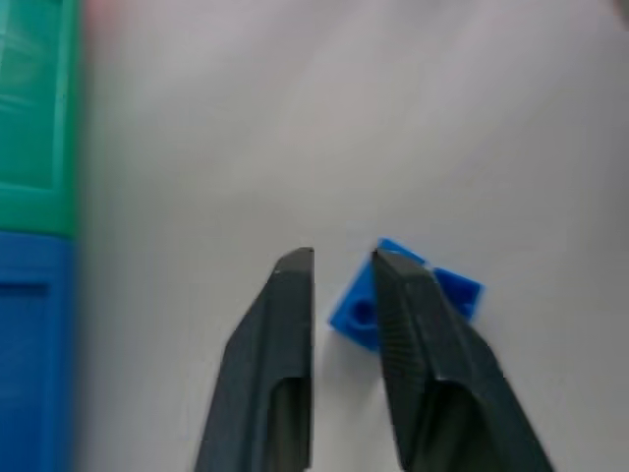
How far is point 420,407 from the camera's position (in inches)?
2.44

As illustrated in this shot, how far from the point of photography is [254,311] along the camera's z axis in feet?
0.229

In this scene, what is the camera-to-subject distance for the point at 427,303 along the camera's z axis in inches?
2.71

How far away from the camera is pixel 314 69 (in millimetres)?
166

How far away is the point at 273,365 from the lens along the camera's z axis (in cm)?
6.1

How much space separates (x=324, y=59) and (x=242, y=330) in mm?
137

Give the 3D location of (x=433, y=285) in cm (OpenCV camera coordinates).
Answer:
(2.2, 0.9, 7.3)

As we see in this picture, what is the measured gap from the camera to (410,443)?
67mm

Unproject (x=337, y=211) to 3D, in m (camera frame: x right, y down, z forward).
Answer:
(0.008, -0.009, 0.139)

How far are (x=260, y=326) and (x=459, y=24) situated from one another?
0.156m

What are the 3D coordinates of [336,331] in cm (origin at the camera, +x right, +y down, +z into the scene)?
(0.7, 2.8, 11.5)

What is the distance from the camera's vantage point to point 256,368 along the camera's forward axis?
0.061 meters

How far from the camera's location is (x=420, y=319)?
66mm

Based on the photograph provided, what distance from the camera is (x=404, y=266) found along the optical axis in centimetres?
8.0
